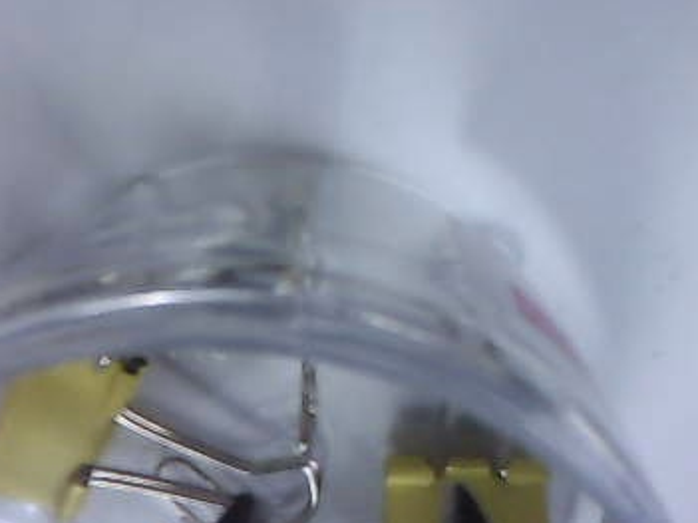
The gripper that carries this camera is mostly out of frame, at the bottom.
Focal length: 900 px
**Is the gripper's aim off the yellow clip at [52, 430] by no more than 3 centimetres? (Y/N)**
N.

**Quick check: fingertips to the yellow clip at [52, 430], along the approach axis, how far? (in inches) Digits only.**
1.2

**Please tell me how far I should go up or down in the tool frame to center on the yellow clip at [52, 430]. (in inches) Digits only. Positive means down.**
0.8

